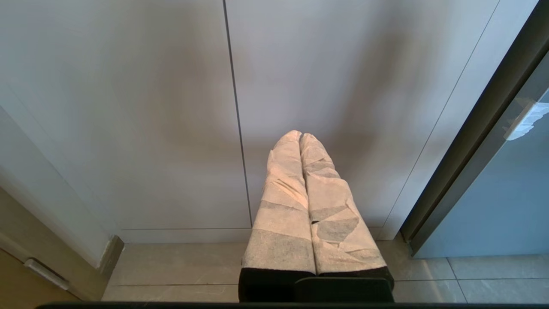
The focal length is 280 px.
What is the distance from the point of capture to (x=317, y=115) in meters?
0.633

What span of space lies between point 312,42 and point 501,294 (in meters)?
1.038

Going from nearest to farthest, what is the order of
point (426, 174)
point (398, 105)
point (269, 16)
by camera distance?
point (269, 16), point (398, 105), point (426, 174)

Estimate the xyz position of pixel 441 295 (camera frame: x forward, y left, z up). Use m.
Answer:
(0.928, -0.569, -0.461)

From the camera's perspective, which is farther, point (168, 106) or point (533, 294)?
point (533, 294)

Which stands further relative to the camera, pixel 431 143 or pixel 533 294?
pixel 533 294

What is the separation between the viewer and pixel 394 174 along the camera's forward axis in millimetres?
791

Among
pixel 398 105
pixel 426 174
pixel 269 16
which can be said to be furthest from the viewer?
pixel 426 174

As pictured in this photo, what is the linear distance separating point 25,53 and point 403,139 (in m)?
0.801

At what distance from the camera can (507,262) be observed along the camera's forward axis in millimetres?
989

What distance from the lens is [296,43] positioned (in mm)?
514

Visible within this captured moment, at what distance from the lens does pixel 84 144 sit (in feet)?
2.182

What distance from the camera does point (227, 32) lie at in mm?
494

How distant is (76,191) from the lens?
0.789 meters

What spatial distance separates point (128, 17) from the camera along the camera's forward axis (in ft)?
1.532

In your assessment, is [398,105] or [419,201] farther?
[419,201]

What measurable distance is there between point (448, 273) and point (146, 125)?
1.074 meters

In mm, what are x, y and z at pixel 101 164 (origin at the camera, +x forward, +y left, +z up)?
(717, 434, -18)

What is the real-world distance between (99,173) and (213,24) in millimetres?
513

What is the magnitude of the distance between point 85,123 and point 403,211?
0.939 metres

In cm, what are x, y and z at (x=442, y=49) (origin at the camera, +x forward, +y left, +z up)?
(52.9, -32.6, 20.5)

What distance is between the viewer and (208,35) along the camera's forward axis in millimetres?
496

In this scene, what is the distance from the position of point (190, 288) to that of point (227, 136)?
570mm
